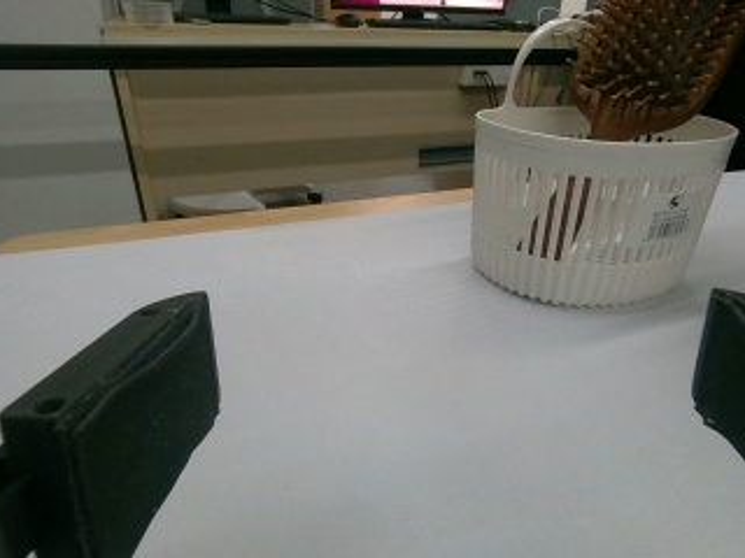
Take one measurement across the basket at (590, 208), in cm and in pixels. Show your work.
Physical size ≈ 15.3 cm
Opposite edges: (478, 115), (691, 252)
Size in pixels = √((691 − 478)² + (252 − 115)²) = 253 px
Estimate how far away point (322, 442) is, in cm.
20.5
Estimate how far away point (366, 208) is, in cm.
50.4
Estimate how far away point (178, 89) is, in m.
1.227
